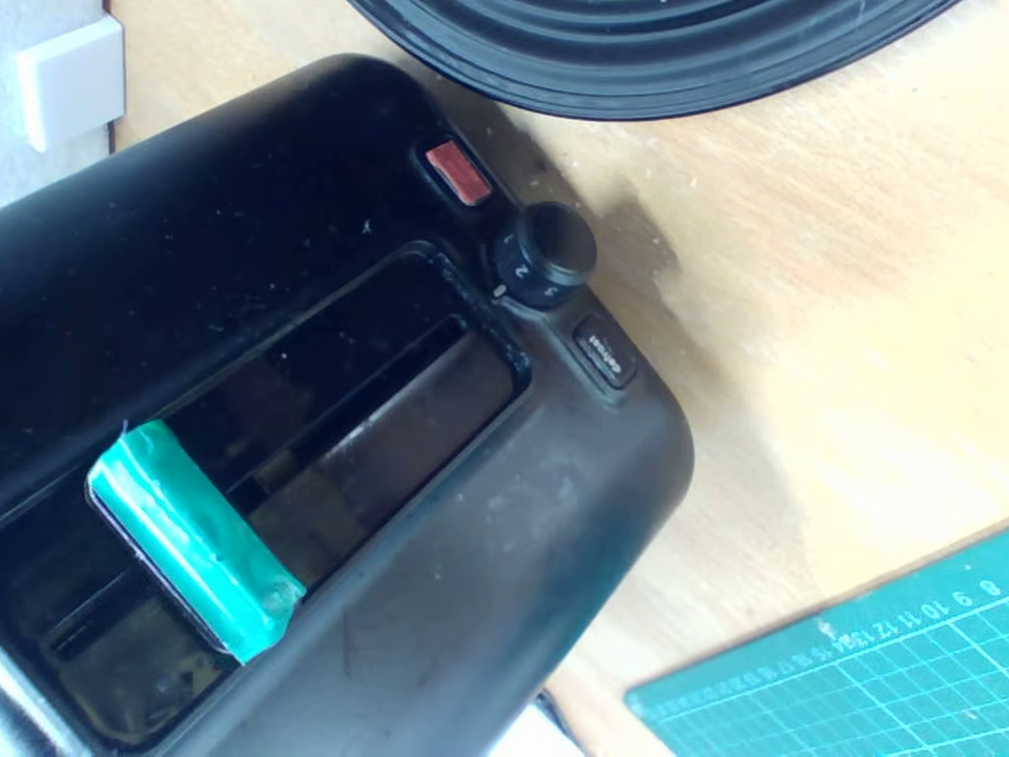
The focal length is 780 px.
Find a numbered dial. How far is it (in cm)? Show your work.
Location: (543, 256)
Opposite edges: (504, 285), (585, 222)
Apparent span = √((585 − 504)² + (285 − 222)²) = 103 px
Physical span ≈ 3.9 cm
Distance from the camera = focal length × physical span / apparent span = 780 × 3.9 / 103 = 29.5 cm
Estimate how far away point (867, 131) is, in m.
0.24
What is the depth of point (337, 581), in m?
0.21
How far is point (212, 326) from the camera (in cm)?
22.0
